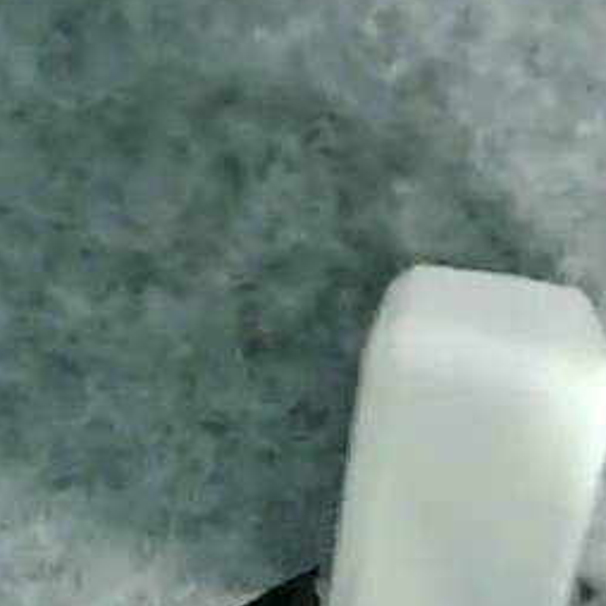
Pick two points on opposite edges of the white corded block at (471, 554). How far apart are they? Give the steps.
Real size: about 2.4 cm
Opposite edges: (340, 536), (577, 570)
Size in the image = sqrt((577 - 340)^2 + (570 - 536)^2) = 239 px
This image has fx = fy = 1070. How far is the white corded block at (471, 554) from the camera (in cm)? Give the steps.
Distance from the camera = focal length * real size / size in the image = 1070 * 2.4 / 239 = 10.7 cm
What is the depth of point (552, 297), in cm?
11.2
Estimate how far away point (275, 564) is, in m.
0.140
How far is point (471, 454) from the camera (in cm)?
10.5
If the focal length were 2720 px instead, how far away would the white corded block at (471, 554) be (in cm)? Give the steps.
Distance from the camera = focal length * real size / size in the image = 2720 * 2.4 / 239 = 27.3 cm
